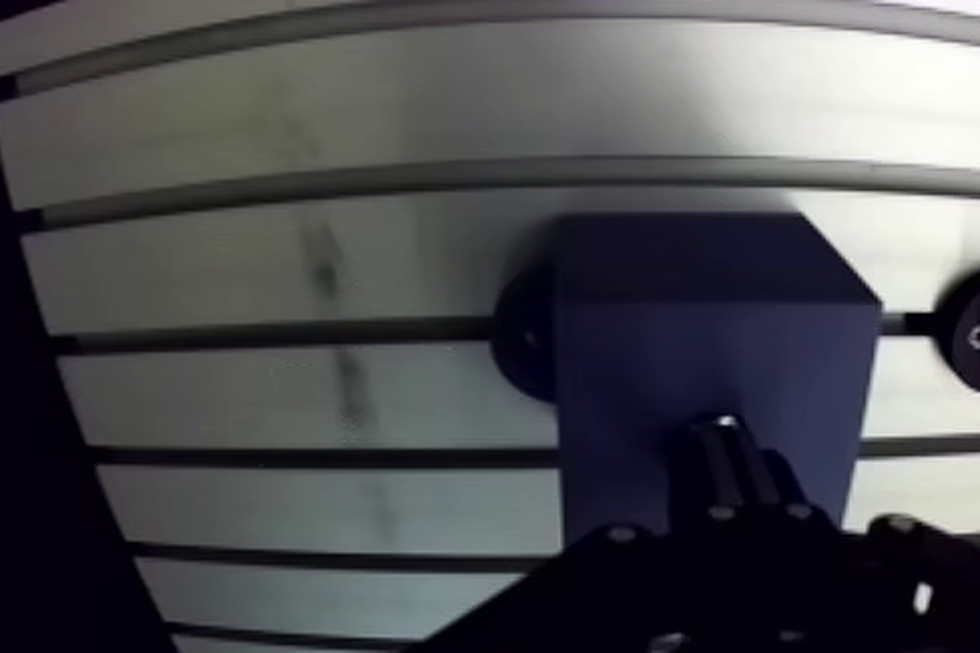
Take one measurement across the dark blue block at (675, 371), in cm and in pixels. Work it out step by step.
Real span ≈ 7.3 cm
Endpoints: (556, 380), (873, 357)
Apparent span = √((873 − 556)² + (380 − 357)²) = 318 px
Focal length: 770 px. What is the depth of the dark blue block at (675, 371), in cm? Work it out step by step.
Distance from the camera = focal length × real span / apparent span = 770 × 7.3 / 318 = 17.7 cm
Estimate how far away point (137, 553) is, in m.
0.295
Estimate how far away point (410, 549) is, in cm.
28.9
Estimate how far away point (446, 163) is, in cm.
22.4
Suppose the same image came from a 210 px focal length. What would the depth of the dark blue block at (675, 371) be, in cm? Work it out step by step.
Distance from the camera = focal length × real span / apparent span = 210 × 7.3 / 318 = 4.8 cm
